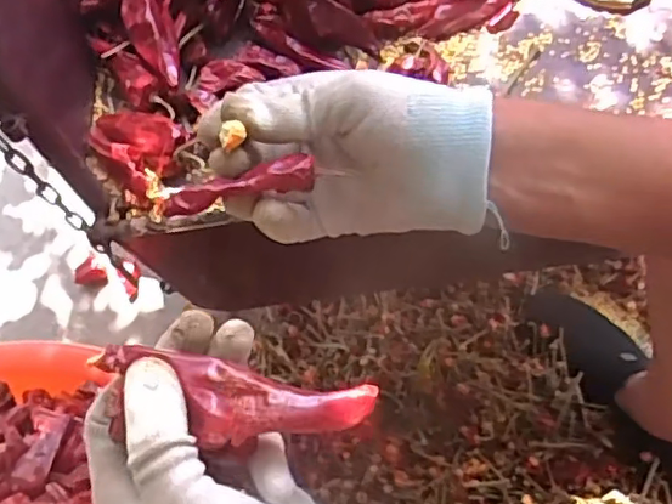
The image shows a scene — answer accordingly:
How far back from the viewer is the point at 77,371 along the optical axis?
0.663 metres

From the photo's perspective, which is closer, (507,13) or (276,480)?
(276,480)

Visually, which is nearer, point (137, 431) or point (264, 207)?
point (137, 431)

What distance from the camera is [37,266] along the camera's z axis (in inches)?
38.57

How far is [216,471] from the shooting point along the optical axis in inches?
11.90

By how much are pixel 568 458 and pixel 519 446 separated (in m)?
0.048

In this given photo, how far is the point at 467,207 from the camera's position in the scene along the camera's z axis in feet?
1.081

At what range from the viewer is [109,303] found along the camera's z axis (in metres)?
0.941

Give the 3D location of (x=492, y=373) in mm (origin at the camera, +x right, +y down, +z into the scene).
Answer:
(162, 126, 752)

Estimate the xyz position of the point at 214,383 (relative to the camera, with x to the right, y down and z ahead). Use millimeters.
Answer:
(-49, 52, 289)

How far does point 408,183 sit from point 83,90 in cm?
34.0

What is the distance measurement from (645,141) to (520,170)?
0.059 m

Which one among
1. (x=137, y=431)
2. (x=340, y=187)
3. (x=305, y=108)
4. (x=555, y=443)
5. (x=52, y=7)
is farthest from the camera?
(x=555, y=443)

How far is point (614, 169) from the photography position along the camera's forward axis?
0.329m

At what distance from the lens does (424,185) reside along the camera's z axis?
327mm

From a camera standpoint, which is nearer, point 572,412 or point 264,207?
point 264,207

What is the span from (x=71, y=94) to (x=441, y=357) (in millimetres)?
441

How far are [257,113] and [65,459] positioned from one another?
0.413 metres

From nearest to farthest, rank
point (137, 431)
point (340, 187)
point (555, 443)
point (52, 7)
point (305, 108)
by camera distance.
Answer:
point (137, 431), point (305, 108), point (340, 187), point (52, 7), point (555, 443)

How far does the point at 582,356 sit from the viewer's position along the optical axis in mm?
825

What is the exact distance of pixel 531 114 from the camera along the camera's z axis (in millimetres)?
326

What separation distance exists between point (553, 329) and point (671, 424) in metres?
0.153

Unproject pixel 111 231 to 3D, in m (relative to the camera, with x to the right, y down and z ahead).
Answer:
(-0.162, -0.015, 0.518)
